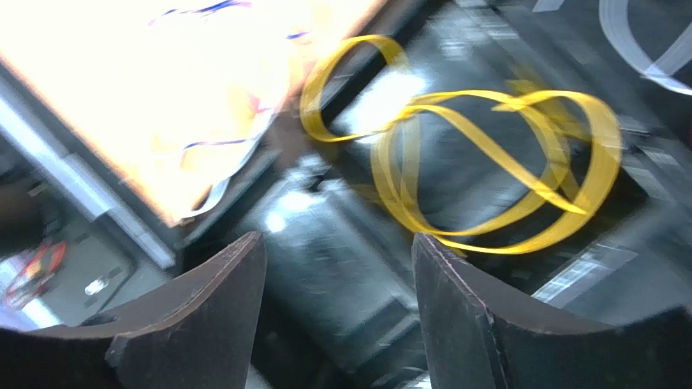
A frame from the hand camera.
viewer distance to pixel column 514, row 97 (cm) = 25.9
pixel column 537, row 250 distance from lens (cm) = 21.7
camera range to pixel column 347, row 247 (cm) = 30.0
